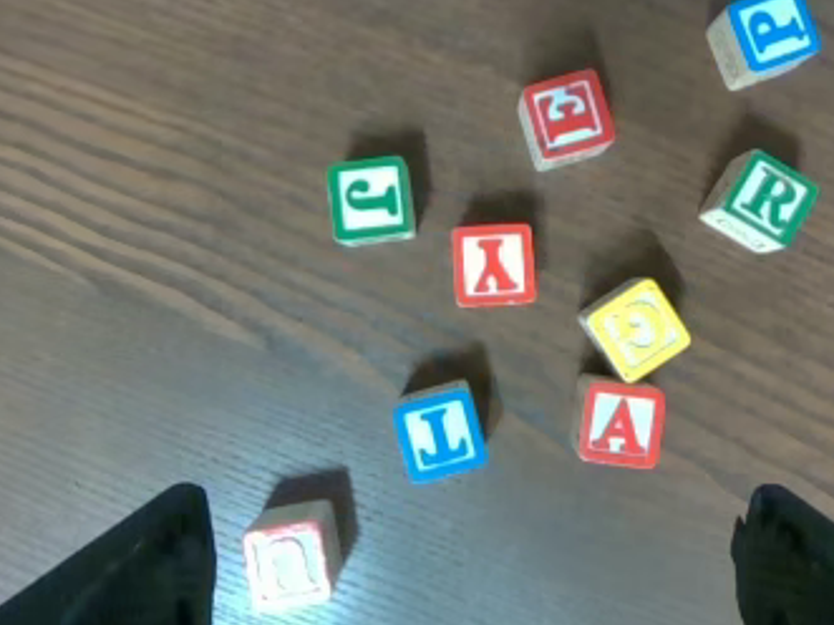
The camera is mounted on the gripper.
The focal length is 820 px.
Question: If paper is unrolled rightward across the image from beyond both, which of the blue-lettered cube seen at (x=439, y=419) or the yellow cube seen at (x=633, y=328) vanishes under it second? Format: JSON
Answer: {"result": "the yellow cube"}

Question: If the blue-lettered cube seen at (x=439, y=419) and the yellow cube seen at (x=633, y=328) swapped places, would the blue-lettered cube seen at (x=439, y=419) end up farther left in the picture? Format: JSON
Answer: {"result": "no"}

